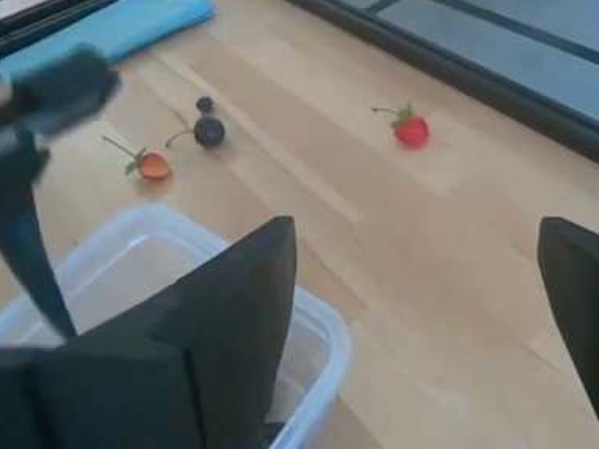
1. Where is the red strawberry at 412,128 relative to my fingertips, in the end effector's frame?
23 millimeters to the right, 64 millimeters down and 312 millimeters forward
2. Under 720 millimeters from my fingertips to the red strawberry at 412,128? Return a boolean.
true
